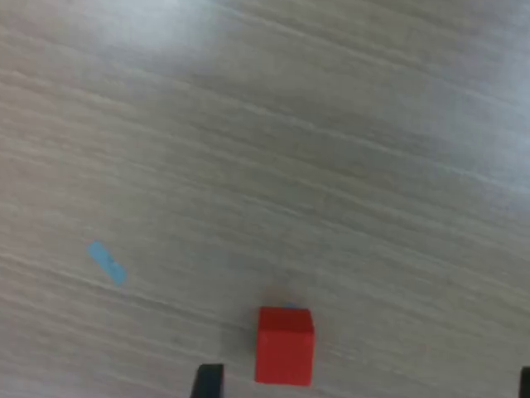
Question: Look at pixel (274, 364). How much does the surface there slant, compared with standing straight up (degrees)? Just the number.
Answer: 89

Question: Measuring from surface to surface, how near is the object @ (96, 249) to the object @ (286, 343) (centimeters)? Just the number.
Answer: 6.6

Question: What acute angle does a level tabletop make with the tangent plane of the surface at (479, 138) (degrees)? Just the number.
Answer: 0

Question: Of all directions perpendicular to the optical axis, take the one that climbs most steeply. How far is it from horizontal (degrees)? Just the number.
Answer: 10

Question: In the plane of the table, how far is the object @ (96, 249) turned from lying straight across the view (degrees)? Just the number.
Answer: 51

